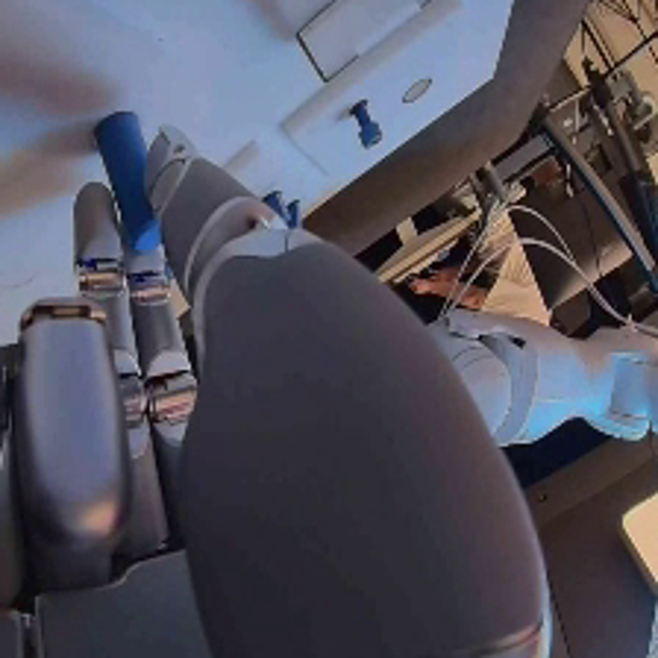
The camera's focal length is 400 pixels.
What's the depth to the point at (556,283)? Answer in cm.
~141.3 centimetres
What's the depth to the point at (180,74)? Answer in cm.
~13.0 centimetres
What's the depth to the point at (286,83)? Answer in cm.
~17.5 centimetres
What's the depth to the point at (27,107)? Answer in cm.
~9.4 centimetres
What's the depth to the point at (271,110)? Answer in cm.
~18.7 centimetres
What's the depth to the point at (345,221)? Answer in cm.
~47.9 centimetres
